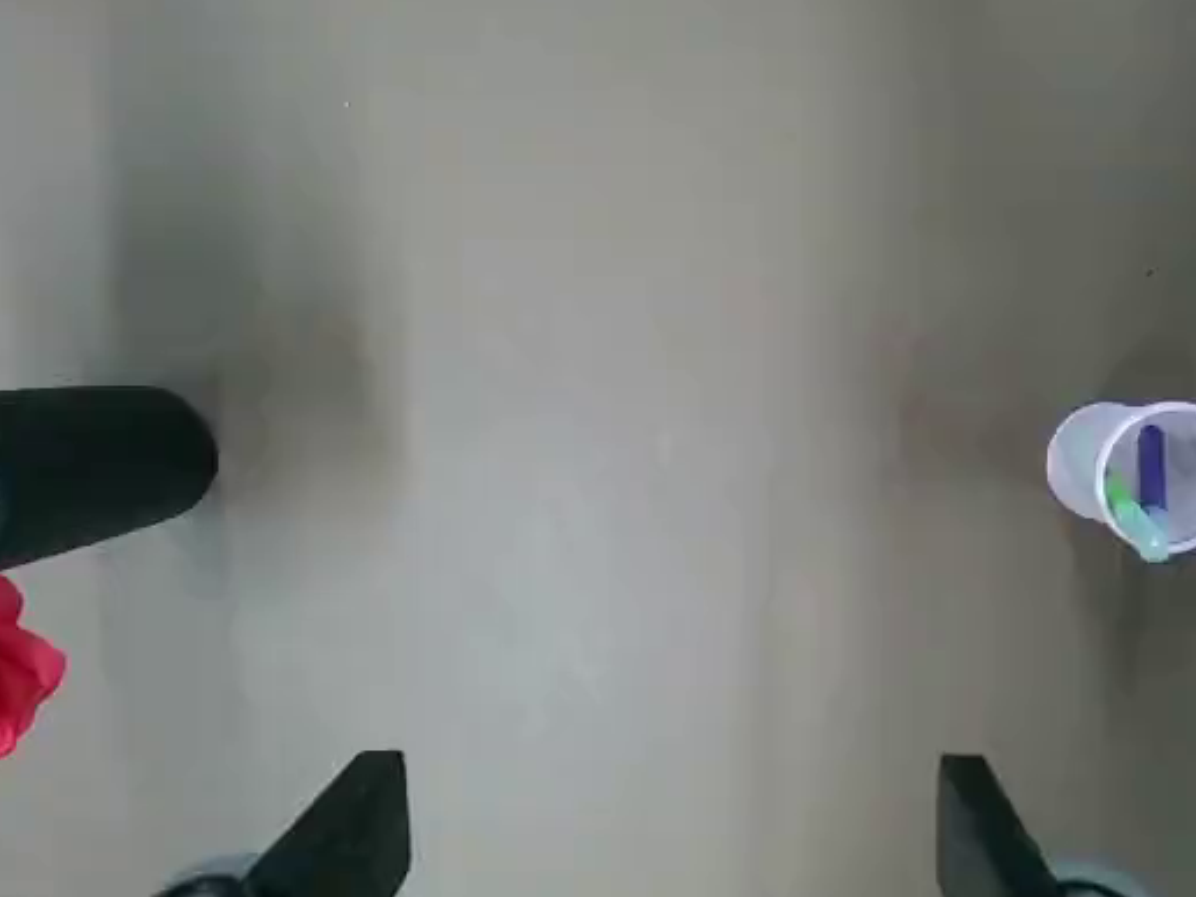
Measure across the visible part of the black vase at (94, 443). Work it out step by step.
True span ~ 9.2 cm
Edges: (92, 386), (100, 540)
Span in pixels = sqrt((100 - 92)**2 + (540 - 386)**2) = 154 px
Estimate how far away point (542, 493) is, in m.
0.628
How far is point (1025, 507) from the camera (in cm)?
63.2
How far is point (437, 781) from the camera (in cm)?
65.4
